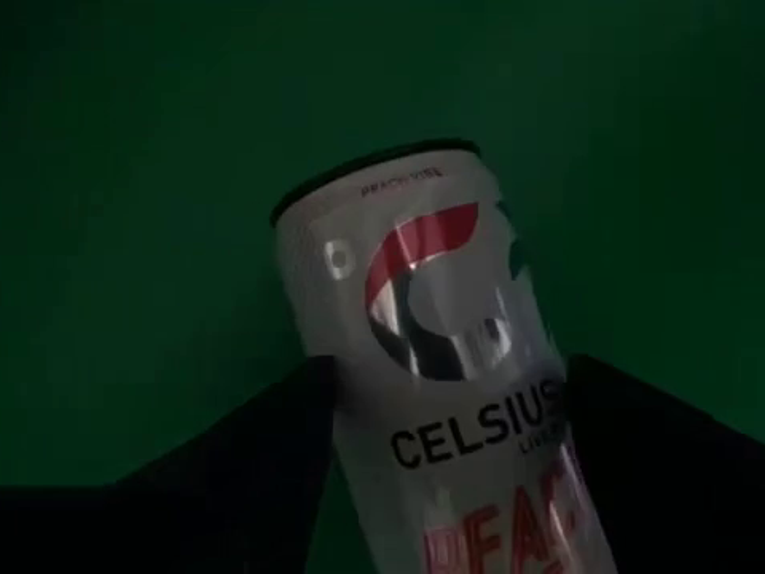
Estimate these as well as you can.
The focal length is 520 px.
How far are you from the can seen at (434,351)? Measure from the fingertips.
Answer: 0.014 metres.
